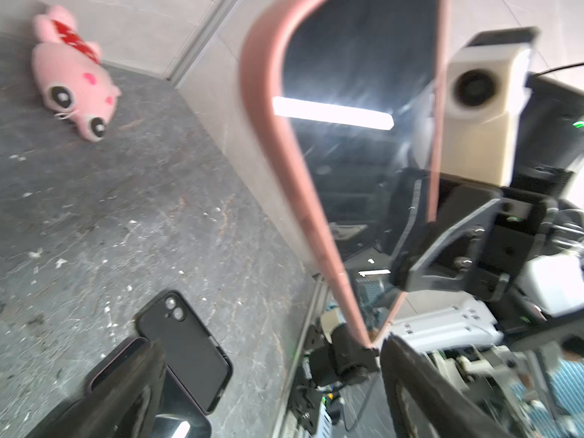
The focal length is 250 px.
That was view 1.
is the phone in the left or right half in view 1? Left
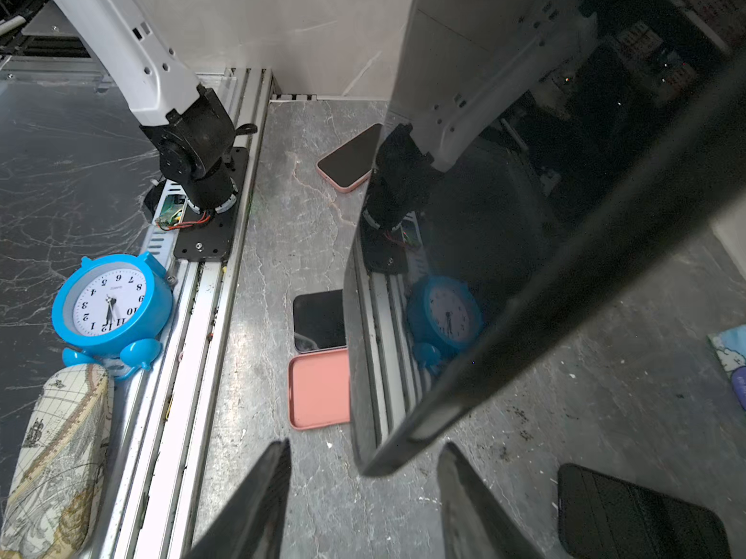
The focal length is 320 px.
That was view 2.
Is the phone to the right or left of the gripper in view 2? Right
